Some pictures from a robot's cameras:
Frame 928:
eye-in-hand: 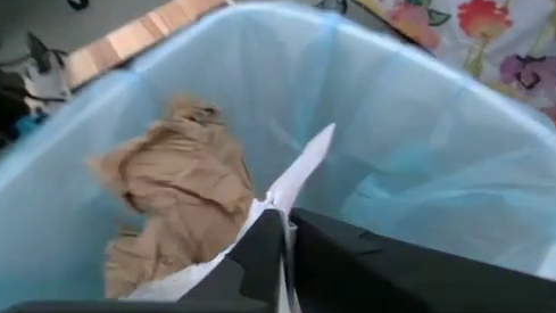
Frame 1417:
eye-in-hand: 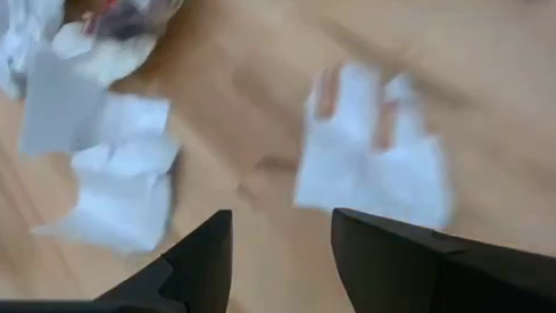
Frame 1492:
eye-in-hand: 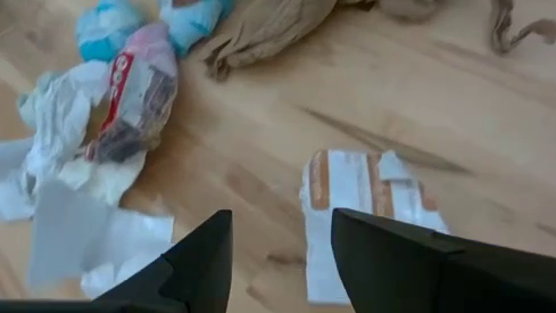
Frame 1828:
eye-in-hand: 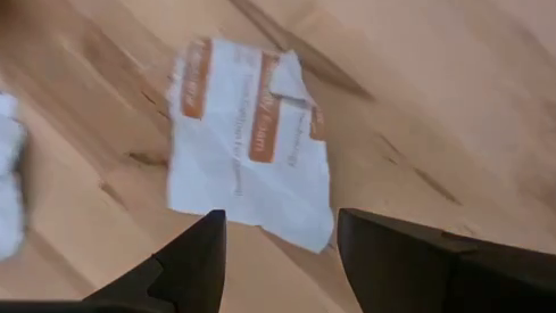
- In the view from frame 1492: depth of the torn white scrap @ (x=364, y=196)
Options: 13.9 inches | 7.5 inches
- 7.5 inches
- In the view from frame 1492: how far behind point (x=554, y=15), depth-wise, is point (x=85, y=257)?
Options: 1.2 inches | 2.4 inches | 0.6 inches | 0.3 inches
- 1.2 inches
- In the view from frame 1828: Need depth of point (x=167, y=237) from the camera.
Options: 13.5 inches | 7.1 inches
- 7.1 inches
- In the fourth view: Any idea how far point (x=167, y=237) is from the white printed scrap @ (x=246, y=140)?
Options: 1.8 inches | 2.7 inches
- 2.7 inches
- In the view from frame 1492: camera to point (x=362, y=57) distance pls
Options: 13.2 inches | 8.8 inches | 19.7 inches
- 8.8 inches
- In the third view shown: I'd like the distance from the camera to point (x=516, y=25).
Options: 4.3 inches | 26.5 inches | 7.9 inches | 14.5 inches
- 7.9 inches
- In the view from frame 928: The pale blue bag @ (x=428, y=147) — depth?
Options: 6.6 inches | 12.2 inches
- 6.6 inches
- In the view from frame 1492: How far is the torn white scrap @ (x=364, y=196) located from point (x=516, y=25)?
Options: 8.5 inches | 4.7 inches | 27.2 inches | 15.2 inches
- 4.7 inches
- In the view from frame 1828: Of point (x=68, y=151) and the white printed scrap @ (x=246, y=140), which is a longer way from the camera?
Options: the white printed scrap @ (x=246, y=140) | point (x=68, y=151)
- point (x=68, y=151)
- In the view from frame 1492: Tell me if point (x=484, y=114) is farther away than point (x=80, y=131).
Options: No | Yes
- No
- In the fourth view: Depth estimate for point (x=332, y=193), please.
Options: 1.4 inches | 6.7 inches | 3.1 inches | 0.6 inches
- 6.7 inches
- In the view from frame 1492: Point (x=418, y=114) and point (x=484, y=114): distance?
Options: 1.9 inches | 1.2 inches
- 1.2 inches
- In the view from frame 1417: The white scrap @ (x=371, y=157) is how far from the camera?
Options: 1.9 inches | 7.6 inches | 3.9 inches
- 7.6 inches
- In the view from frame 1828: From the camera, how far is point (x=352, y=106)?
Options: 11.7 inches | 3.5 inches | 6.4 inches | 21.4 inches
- 6.4 inches
